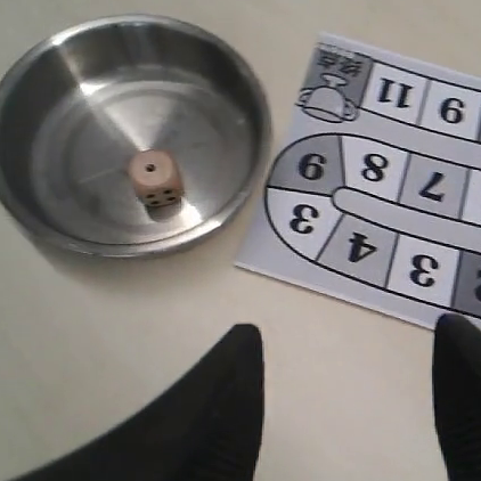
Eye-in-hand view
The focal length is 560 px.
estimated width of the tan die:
3 cm
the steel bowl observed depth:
41 cm
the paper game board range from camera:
41 cm
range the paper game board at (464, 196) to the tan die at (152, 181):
22 cm
